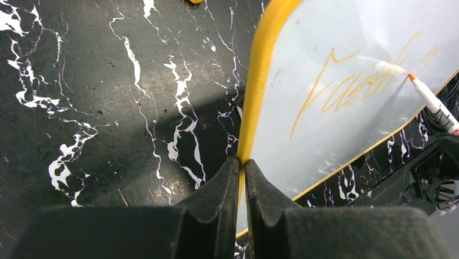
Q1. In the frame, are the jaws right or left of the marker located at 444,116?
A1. Left

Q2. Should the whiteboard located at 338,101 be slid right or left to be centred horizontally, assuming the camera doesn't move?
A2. Left

